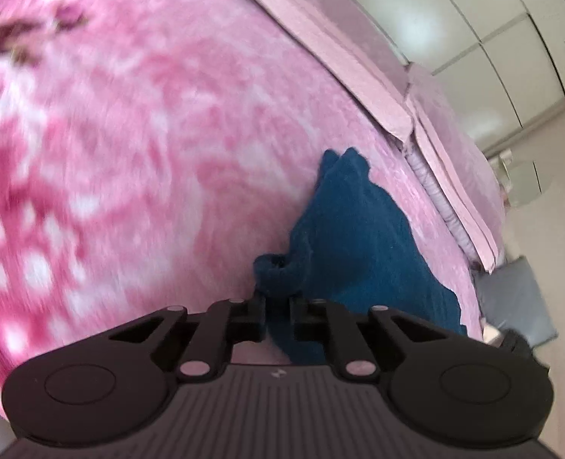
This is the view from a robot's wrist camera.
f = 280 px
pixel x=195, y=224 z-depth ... 16.4 centimeters
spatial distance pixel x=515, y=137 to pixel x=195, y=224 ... 266.0 centimeters
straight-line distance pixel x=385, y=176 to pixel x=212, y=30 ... 42.0 centimeters
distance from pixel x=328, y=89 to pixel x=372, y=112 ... 15.9 centimeters
